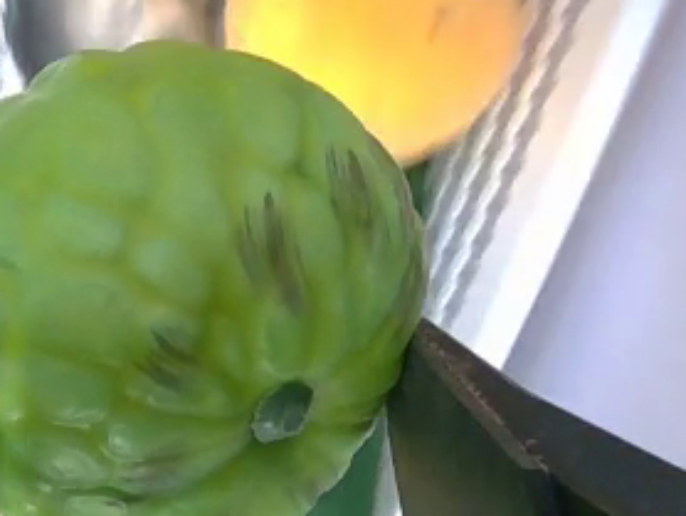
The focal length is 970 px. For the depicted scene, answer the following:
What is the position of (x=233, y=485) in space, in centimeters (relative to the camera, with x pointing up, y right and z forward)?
(-2.9, -1.4, 12.4)

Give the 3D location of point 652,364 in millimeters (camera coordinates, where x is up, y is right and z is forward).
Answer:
(-25, 73, 246)

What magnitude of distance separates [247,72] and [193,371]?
39 millimetres

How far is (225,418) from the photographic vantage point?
117mm

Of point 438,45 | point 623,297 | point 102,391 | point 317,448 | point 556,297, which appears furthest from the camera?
point 556,297

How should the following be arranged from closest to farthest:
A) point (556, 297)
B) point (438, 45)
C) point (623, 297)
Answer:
point (438, 45)
point (623, 297)
point (556, 297)

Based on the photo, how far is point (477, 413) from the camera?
10.6 cm

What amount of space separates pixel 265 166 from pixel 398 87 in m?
0.14

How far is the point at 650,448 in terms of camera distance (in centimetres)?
24.8

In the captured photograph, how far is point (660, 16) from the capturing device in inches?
9.41

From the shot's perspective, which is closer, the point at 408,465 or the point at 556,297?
the point at 408,465

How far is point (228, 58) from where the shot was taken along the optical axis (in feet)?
0.41

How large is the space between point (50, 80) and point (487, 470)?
0.07 m

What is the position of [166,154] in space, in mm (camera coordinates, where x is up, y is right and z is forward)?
(12, -21, 112)

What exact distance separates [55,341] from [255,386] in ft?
0.08

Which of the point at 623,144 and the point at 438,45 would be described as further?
the point at 623,144

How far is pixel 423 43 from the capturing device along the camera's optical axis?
238 mm

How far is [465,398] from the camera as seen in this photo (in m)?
0.11

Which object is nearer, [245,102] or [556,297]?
[245,102]

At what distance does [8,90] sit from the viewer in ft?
1.00

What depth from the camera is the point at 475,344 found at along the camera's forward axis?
28.6 centimetres

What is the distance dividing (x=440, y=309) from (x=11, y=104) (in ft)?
0.65

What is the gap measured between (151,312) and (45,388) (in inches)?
0.62
